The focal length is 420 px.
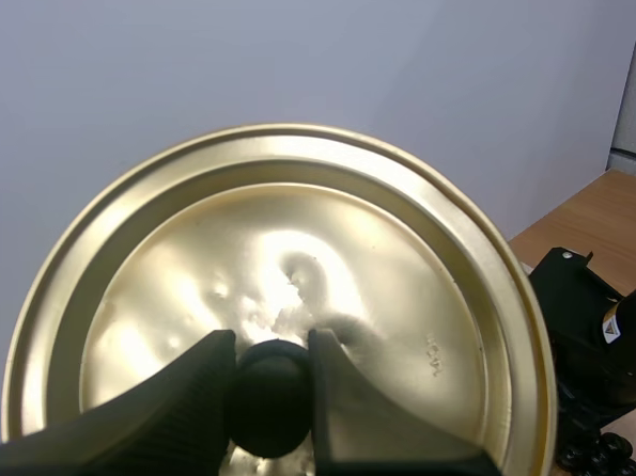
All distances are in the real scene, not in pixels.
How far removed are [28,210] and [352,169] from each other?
10.38 inches

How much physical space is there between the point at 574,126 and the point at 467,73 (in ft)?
0.848

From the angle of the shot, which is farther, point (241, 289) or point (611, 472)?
point (611, 472)

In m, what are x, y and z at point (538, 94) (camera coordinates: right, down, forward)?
(0.275, -0.180, 0.518)

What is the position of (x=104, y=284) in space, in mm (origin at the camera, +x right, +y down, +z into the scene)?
(-74, 16, 142)

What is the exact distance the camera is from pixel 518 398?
0.414 ft

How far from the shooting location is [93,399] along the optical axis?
0.137 meters

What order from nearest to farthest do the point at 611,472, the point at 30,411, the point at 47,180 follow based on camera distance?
the point at 30,411, the point at 47,180, the point at 611,472

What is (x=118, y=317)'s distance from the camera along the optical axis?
141mm

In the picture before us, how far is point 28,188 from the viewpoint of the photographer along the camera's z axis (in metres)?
0.283

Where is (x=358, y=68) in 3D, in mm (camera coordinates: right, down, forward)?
(36, -152, 373)

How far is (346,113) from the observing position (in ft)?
1.277

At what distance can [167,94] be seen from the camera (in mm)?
301

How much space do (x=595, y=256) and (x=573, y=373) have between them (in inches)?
12.94

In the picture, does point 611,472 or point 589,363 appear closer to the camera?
point 589,363

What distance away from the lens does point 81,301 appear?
13.8cm

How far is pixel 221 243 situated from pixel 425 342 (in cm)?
7.7

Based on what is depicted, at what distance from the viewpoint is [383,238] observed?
5.62 inches

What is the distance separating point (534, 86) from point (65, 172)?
0.513 meters

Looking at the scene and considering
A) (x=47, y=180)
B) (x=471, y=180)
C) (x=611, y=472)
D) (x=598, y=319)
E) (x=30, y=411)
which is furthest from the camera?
(x=471, y=180)

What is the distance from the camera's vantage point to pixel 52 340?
0.433ft

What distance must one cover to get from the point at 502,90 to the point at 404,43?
16.6 cm

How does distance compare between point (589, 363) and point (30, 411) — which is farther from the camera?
point (589, 363)
